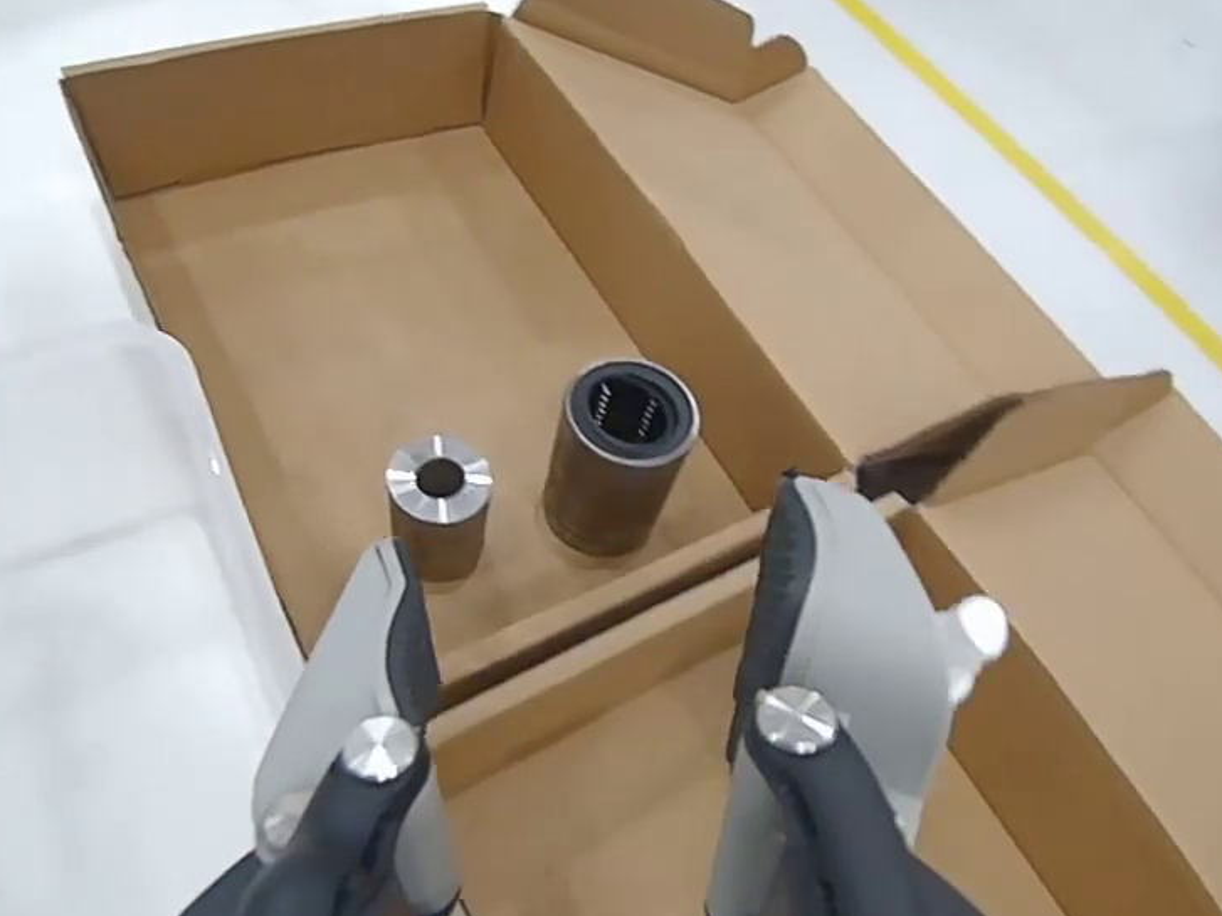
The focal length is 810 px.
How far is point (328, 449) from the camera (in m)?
0.352
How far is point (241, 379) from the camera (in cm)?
35.9
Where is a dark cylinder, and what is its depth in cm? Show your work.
Location: (589, 486)
Opposite edges: (567, 543), (657, 364)
Size in the image = √((657 - 567)² + (543 - 364)²) = 200 px
Actual size ≈ 8.3 cm
Depth = focal length · actual size / size in the image = 810 · 8.3 / 200 = 33.6 cm
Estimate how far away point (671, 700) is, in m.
0.327
